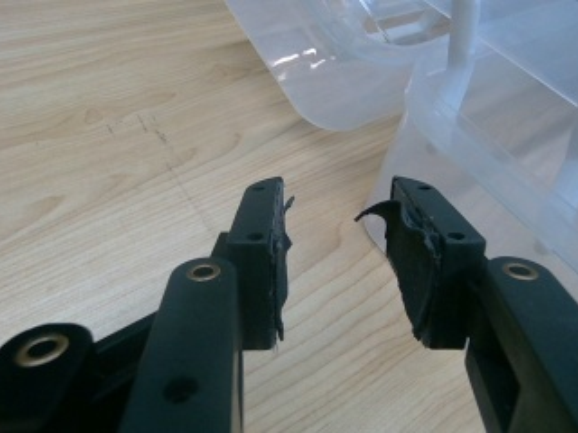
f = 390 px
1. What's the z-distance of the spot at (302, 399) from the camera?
Approx. 18.2 cm.
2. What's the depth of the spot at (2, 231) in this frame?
Approx. 21.4 cm.
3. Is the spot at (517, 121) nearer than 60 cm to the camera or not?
Yes.
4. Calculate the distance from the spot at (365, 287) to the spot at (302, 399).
Approx. 6.9 cm.
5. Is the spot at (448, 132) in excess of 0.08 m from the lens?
Yes.
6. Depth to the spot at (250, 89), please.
Approx. 30.7 cm.
